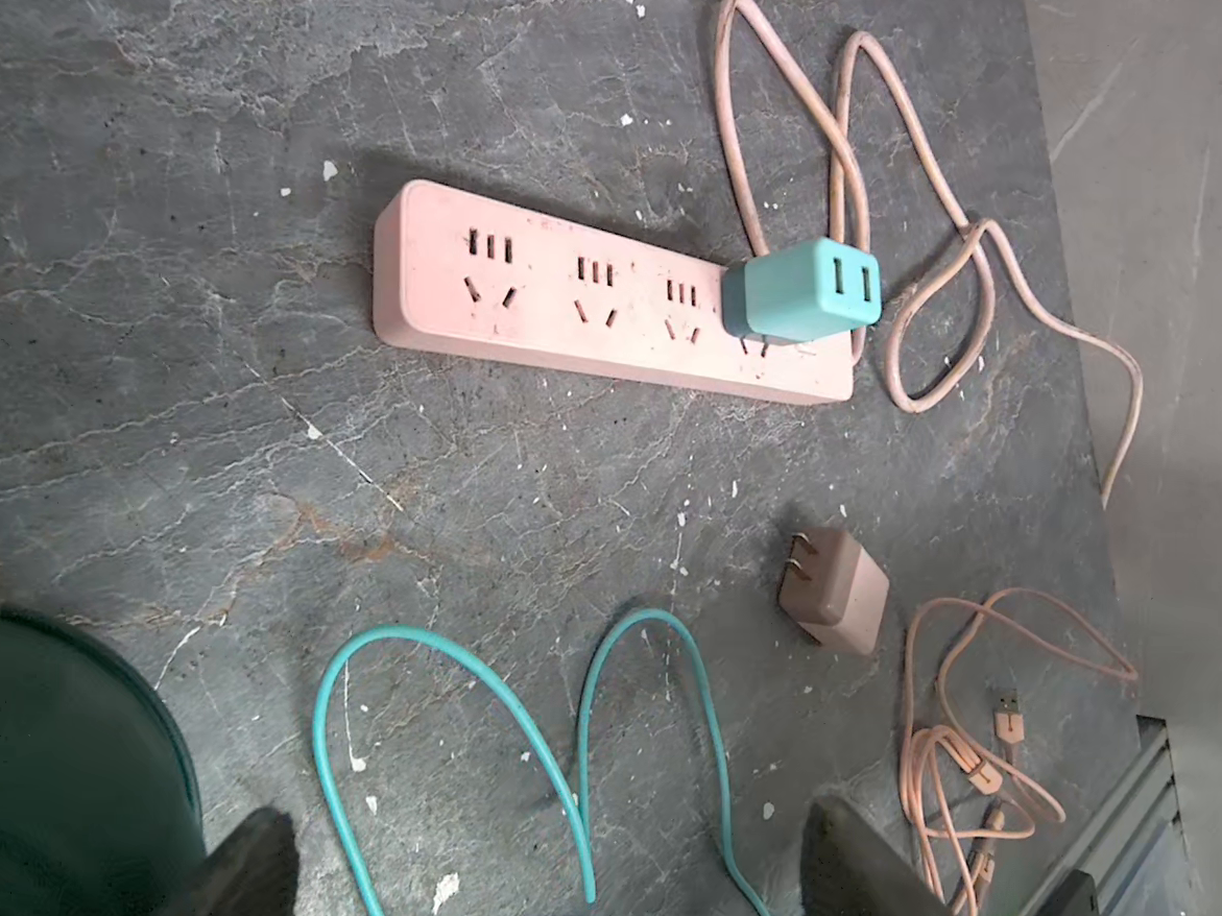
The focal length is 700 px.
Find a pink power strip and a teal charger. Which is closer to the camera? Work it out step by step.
Pink power strip: pixel (498, 284), depth ≈ 22.0 cm
Teal charger: pixel (811, 292), depth ≈ 24.6 cm
Compare the depths: 22.0 < 24.6
Closer to the camera: pink power strip
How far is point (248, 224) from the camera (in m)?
0.205
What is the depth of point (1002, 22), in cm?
54.7
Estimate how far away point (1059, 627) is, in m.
0.510
